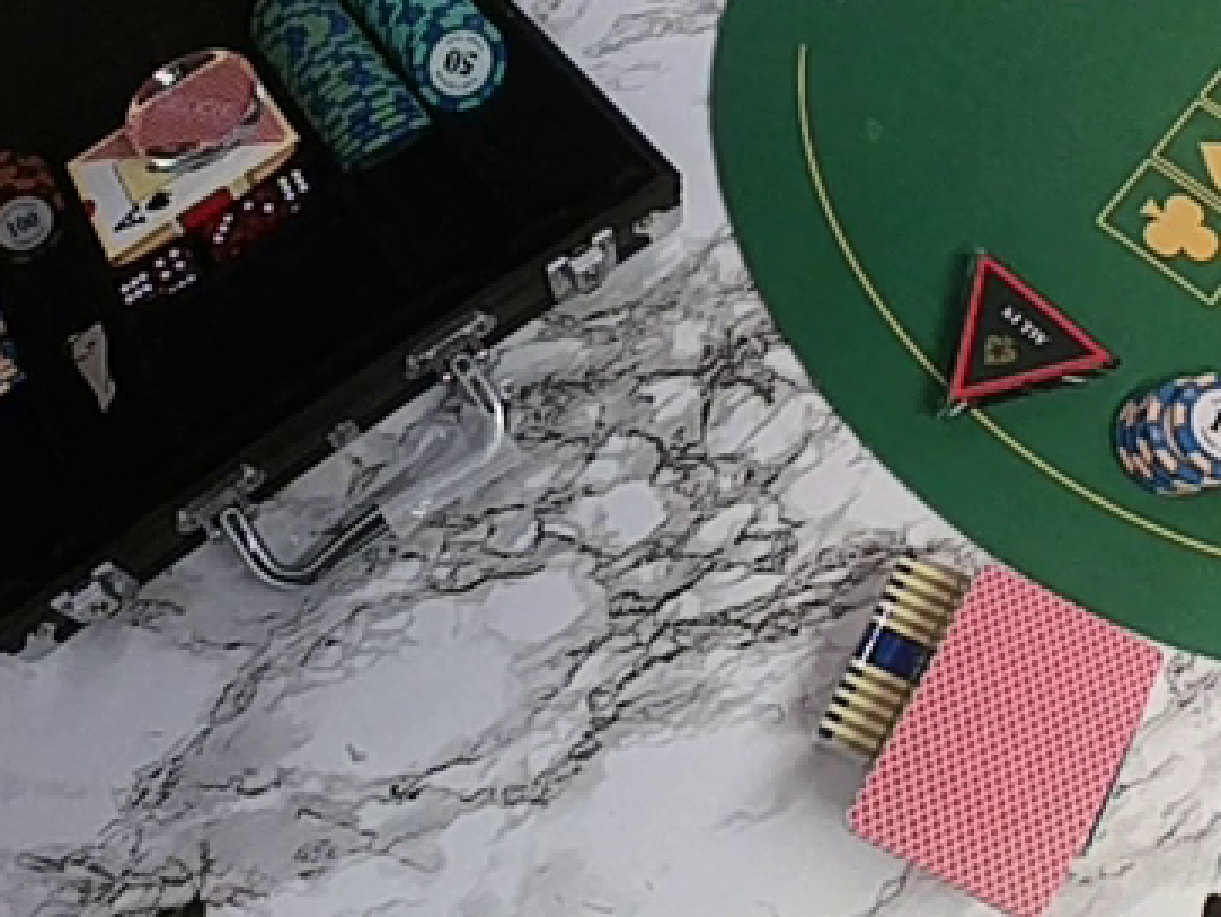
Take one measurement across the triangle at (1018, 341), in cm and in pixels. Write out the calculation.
Real span ≈ 5.6 cm
Edge pixels: (961, 330), (1114, 360)
Span in pixels = √((1114 - 961)² + (360 - 330)²) = 156 px
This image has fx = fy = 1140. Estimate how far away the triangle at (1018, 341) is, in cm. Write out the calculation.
Distance from the camera = focal length · real span / span in pixels = 1140 · 5.6 / 156 = 40.9 cm
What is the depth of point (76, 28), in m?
0.414
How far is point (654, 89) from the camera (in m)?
0.461
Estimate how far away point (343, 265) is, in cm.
40.9
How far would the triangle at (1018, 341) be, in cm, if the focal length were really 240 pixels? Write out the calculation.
Distance from the camera = focal length · real span / span in pixels = 240 · 5.6 / 156 = 8.6 cm
